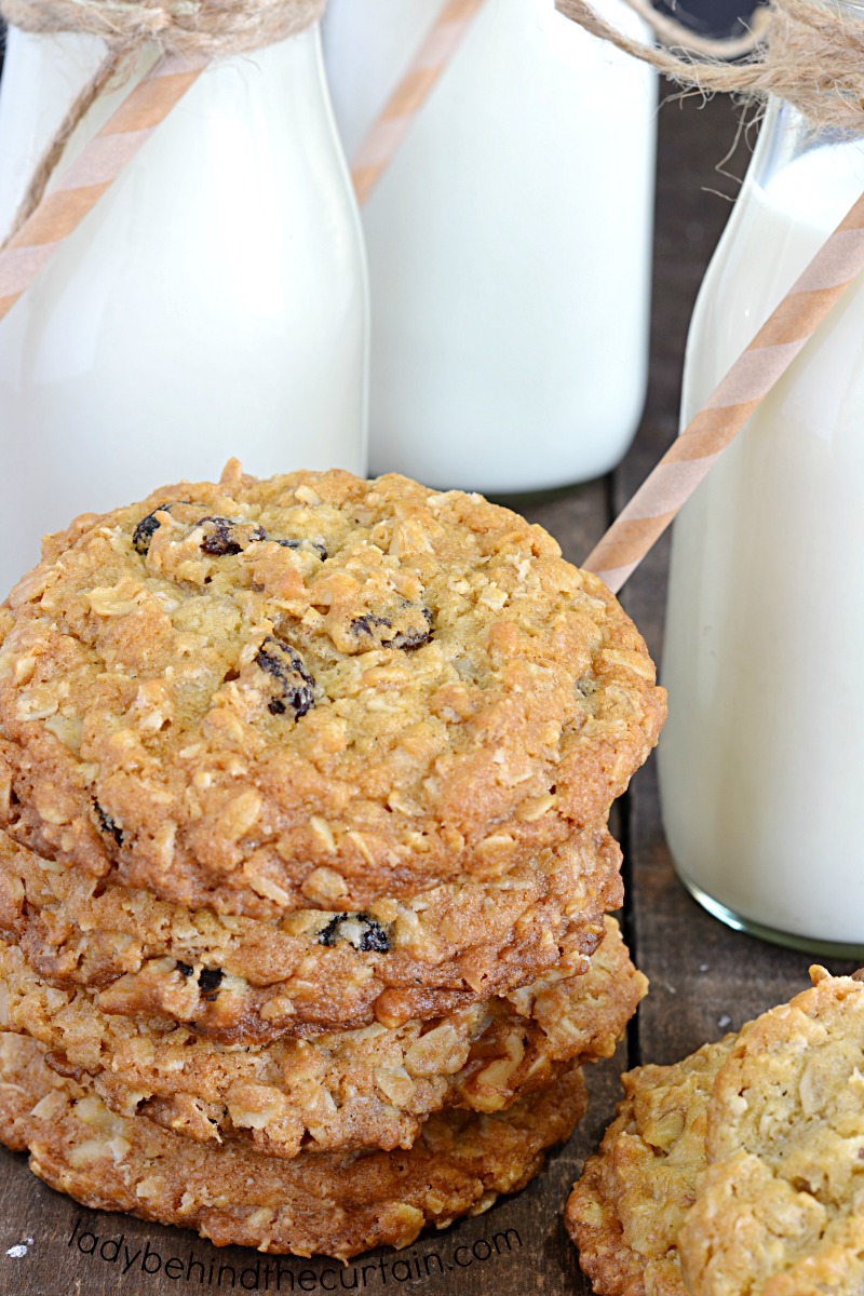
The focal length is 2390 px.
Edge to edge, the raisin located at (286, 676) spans 8 mm.
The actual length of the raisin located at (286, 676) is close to 12 mm.
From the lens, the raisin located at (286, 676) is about 345 mm away.
